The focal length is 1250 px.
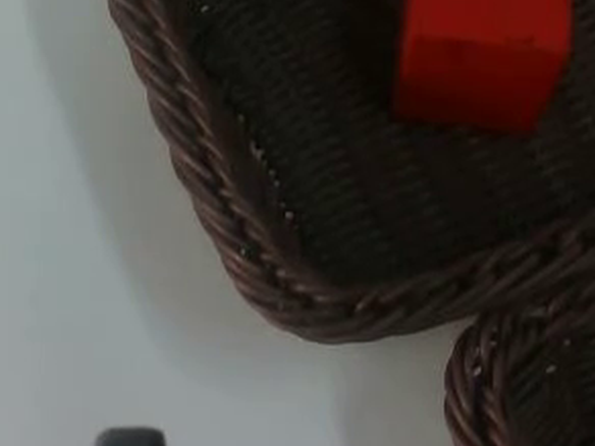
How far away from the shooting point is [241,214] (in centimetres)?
35.7

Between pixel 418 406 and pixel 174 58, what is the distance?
13.7 cm

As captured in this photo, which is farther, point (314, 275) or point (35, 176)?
point (35, 176)

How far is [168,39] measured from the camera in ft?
1.262

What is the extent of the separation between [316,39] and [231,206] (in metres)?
0.119

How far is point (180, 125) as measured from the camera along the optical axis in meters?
0.372

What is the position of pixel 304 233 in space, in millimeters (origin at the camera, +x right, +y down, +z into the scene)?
(2, 3, 419)

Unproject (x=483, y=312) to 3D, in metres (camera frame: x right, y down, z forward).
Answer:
(0.052, 0.025, 0.360)

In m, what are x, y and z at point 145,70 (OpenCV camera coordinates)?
(-0.047, -0.047, 0.382)

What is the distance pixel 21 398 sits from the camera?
0.400m

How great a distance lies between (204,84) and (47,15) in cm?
11.4

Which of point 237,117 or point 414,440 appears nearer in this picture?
point 414,440

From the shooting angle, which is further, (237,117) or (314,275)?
(237,117)

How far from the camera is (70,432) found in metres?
0.396

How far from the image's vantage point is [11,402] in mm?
399

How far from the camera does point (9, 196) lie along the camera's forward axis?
0.432m

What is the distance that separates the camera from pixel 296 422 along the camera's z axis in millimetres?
405

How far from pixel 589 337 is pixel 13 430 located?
0.586ft

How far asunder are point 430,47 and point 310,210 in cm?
6.8

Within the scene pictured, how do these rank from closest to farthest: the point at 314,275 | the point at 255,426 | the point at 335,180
1. the point at 314,275
2. the point at 255,426
3. the point at 335,180

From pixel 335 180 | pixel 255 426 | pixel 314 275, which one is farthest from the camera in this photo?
pixel 335 180

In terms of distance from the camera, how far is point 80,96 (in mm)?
454

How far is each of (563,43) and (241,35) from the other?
0.119 meters
